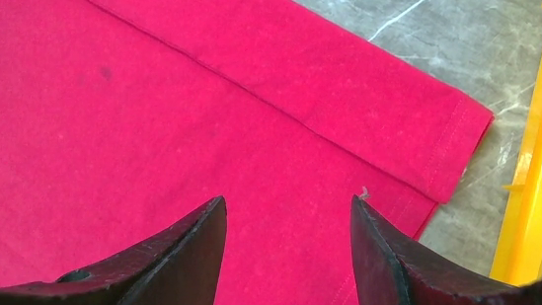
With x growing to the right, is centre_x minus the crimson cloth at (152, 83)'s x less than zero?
no

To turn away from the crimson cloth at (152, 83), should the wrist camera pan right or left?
right

